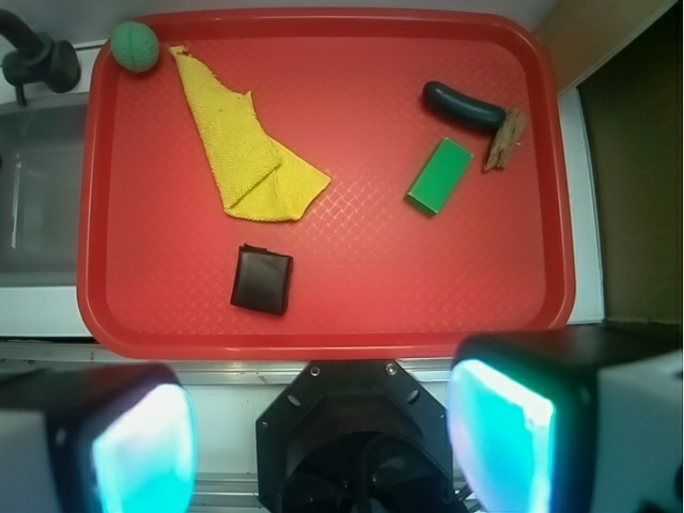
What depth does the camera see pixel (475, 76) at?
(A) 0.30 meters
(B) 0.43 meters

A

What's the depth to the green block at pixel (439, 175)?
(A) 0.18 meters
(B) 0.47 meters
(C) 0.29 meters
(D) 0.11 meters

C

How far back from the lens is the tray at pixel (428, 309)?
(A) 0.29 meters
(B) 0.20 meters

A

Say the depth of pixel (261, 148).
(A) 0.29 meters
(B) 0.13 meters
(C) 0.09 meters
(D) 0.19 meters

A

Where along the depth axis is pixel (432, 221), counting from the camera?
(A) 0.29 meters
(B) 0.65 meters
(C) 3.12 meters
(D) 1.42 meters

A

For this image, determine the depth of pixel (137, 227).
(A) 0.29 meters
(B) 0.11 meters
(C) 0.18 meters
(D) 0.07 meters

A

